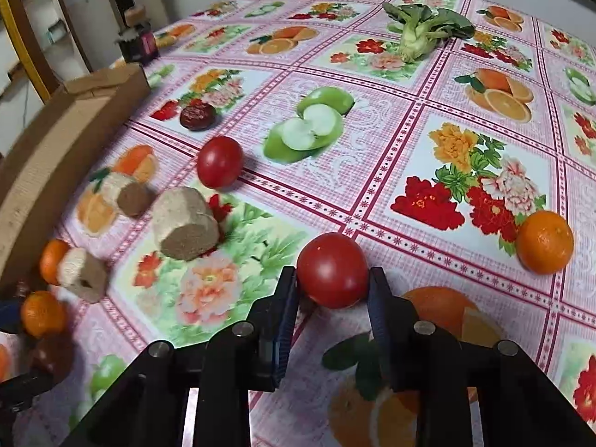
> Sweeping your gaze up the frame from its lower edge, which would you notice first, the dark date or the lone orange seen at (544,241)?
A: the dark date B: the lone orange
B
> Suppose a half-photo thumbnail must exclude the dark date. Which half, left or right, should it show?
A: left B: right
B
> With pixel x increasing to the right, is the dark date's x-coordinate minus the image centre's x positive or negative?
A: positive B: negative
B
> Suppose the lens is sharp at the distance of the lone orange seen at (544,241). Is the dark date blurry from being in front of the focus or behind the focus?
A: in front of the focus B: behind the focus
B
